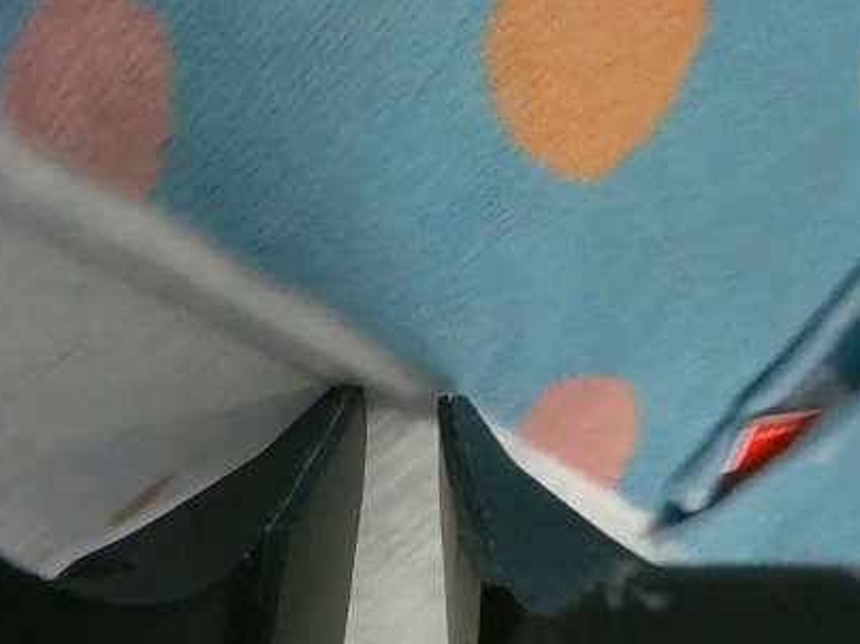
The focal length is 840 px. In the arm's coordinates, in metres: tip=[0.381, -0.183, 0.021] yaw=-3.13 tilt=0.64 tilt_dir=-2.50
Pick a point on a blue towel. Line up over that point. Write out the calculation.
Blue towel: at (540, 92)
Where the gripper would land: (377, 390)
Offset right in the image ≈ 0.033 m
Offset up in the image ≈ 0.051 m
Image right, in the arm's axes = (cos(yaw), sin(yaw)) = (cos(-3.13), sin(-3.13)) = (-1.000, -0.012)
Image up, in the arm's axes = (-sin(yaw), cos(yaw)) = (0.012, -1.000)
Move = offset right × image right + offset up × image up = 0.033 × (-1.000, -0.012) + 0.051 × (0.012, -1.000) = (-0.032, -0.051) m
New position = tip + move = (0.381, -0.183) + (-0.032, -0.051) = (0.349, -0.234) m
Length of the move = √((-0.032)² + (-0.051)²) = 0.060 m
Lined up to begin with (within 0.02 m)? 0.060 ≥ 0.02, so no
